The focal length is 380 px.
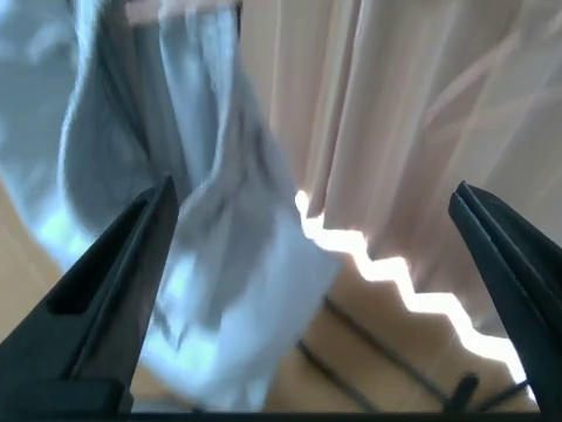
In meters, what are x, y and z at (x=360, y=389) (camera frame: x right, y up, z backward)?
(0.206, -0.465, -0.979)

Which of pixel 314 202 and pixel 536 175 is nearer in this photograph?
pixel 536 175

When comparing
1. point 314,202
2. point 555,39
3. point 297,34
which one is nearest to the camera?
point 555,39

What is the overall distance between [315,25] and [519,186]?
0.54m

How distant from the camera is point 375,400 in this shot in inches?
37.96

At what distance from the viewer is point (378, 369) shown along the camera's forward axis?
100.6 cm

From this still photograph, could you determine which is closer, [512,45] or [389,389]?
[512,45]

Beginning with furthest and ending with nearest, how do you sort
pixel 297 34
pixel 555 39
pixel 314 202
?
pixel 314 202 → pixel 297 34 → pixel 555 39

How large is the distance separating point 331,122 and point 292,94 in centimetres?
12.8

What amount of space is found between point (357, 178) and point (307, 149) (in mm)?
168

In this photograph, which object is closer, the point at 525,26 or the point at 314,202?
the point at 525,26

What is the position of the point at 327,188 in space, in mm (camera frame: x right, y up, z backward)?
(139, 69, -1144)

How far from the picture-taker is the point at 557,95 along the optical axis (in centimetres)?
61.2

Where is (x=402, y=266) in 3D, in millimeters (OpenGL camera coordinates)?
(373, -171, -1161)

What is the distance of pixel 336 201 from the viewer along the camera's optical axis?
3.803ft

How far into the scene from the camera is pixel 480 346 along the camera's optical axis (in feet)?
3.40

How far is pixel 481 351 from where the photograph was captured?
3.378 feet

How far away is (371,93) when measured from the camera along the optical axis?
2.730 ft

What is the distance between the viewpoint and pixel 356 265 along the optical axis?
1185 millimetres

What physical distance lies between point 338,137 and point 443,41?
14.18 inches

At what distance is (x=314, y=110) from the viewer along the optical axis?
38.41 inches

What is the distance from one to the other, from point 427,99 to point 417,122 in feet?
0.20

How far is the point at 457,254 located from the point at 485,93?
1.483ft
